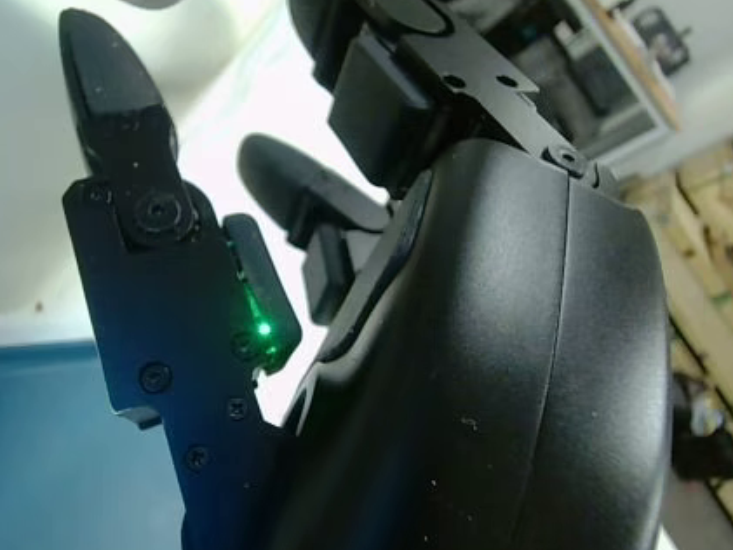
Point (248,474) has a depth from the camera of 2.6 inches.
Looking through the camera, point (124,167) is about 3.0 inches away.
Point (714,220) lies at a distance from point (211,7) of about 143.9 inches.
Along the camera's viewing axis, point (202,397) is 2.7 inches out.
